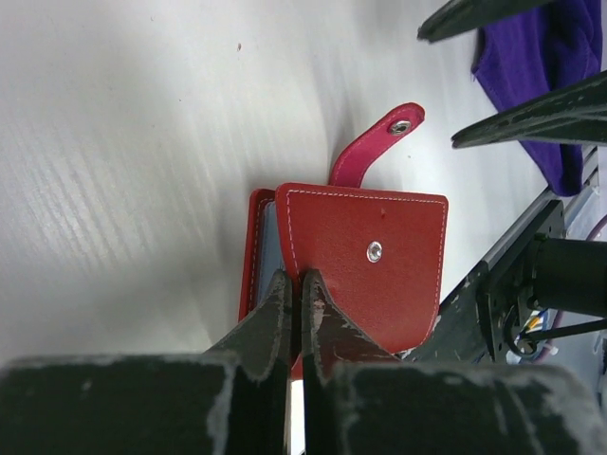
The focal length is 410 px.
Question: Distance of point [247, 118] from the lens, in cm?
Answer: 15.4

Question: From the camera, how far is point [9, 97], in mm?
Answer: 103

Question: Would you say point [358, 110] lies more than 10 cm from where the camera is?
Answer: Yes

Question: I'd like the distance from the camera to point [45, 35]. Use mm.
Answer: 108

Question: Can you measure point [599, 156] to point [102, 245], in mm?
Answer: 659

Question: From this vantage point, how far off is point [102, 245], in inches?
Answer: 4.8

